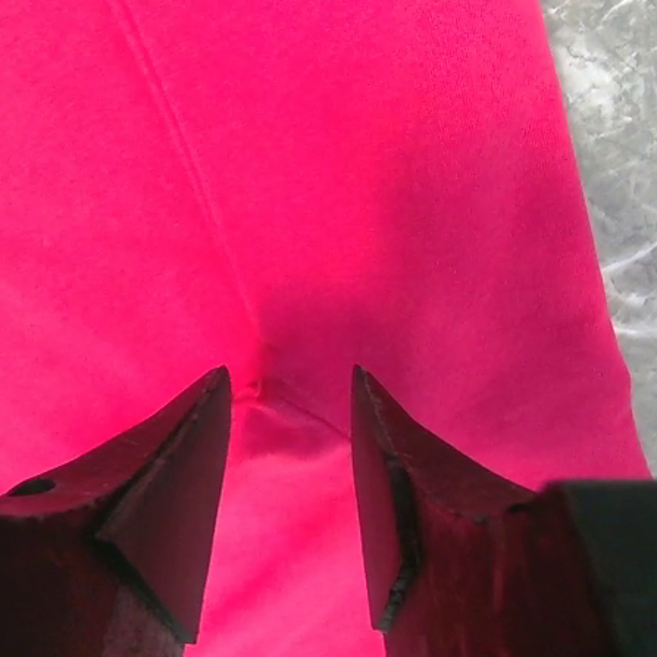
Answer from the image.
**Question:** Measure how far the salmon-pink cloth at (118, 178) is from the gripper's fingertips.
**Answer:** Straight-line range from the fingertips to the salmon-pink cloth: 67 millimeters.

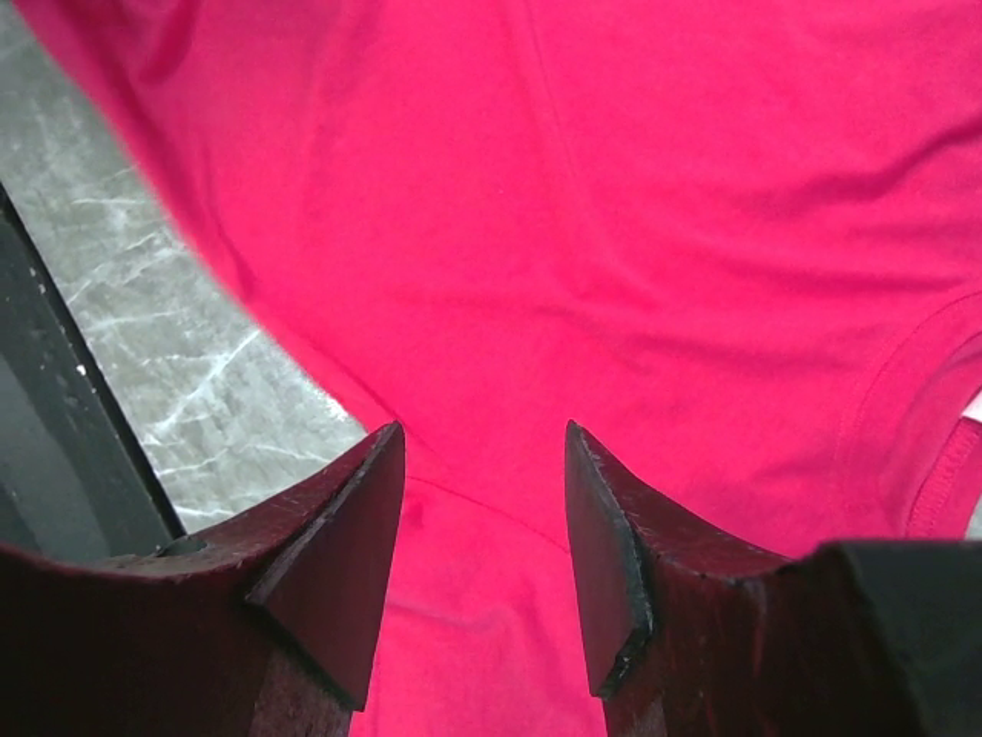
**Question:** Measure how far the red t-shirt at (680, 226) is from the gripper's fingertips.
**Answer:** Straight-line range from the fingertips to the red t-shirt: 207 millimeters.

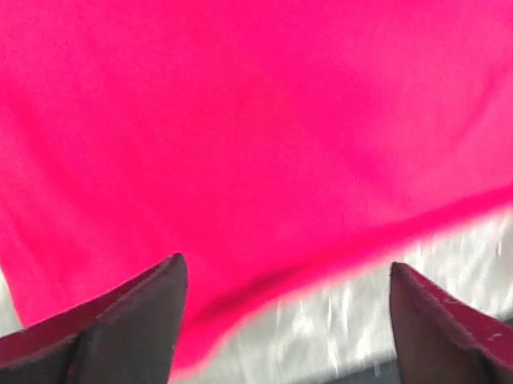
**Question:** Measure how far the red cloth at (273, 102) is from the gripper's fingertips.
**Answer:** Straight-line range from the fingertips to the red cloth: 150 millimeters.

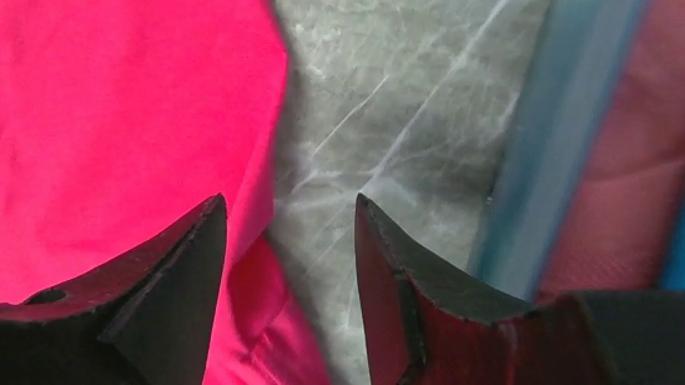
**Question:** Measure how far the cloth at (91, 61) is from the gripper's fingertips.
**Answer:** Straight-line range from the fingertips to the cloth at (91, 61): 102 millimeters.

